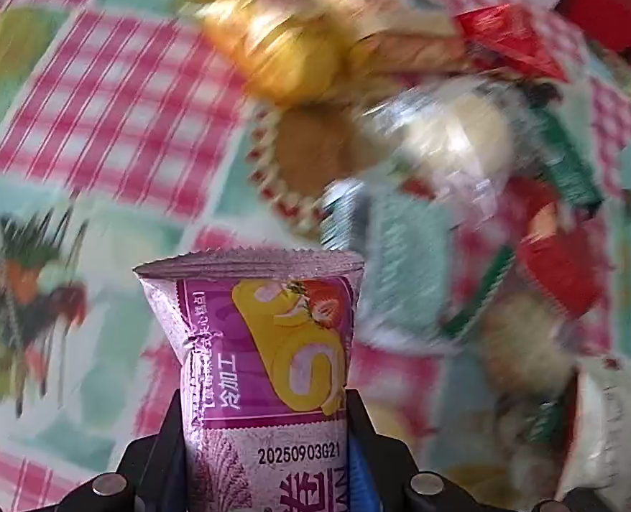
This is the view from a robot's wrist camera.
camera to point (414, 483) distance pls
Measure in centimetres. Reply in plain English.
Looking through the camera, point (414, 483) is about 7.8 centimetres away.

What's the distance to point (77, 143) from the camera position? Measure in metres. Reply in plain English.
From the lens, point (77, 143) is about 0.187 metres away.

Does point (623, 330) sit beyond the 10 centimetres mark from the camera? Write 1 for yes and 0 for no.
1

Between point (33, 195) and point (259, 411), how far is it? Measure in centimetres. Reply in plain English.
The segment joining point (259, 411) and point (33, 195) has a length of 15.9 centimetres.

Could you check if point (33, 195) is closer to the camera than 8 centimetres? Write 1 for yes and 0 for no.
0

